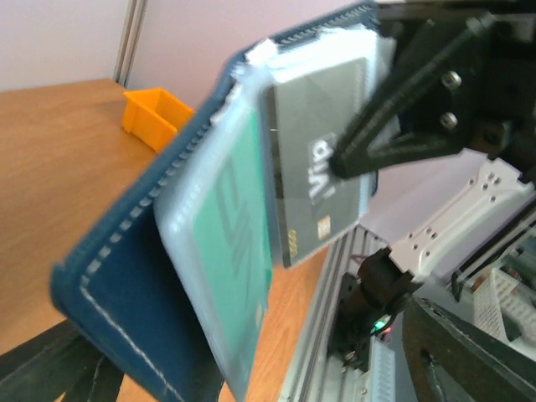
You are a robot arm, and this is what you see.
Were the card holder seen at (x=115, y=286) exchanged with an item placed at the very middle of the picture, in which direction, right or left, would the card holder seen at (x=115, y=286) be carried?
right
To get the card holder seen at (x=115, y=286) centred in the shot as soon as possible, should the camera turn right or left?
left
